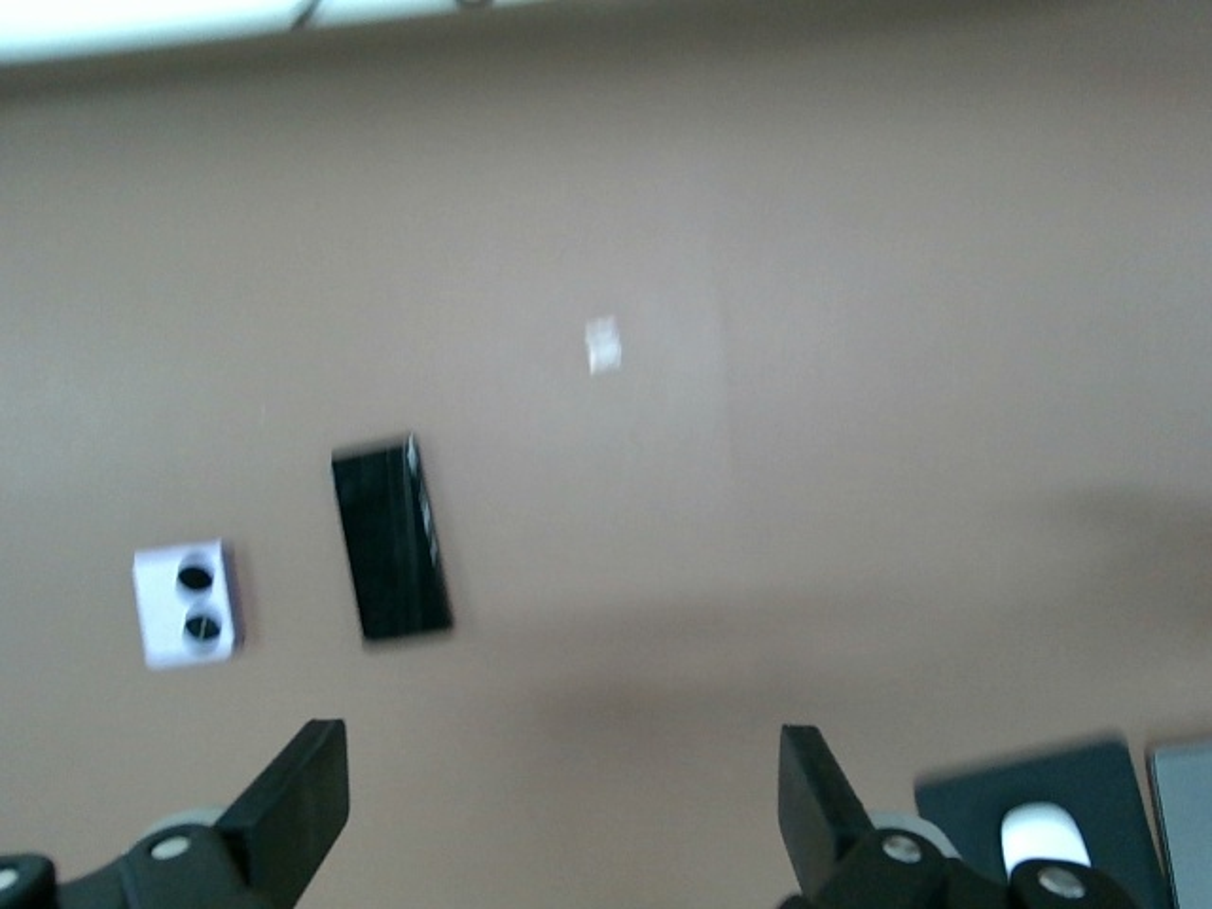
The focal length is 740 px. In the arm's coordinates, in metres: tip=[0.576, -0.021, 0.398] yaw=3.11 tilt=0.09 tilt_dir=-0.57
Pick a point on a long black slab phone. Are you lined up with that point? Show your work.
Long black slab phone: at (392, 538)
Where the gripper would land: (640, 521)
Error right in the picture ≈ -0.195 m
Error up in the picture ≈ -0.012 m
Picture right, in the arm's axes = (cos(yaw), sin(yaw)) = (cos(3.11), sin(3.11)) = (-1.000, 0.032)
Picture up, in the arm's axes = (-sin(yaw), cos(yaw)) = (-0.032, -1.000)
Move = error right × picture right + error up × picture up = -0.195 × (-1.000, 0.032) + (-0.012) × (-0.032, -1.000) = (0.195, 0.006) m
Goal = tip + move = (0.576, -0.021) + (0.195, 0.006) = (0.771, -0.015) m
Distance to move = √(0.195² + 0.006²) = 0.195 m
Lined up (within 0.02 m)? 0.195 ≥ 0.02, so no
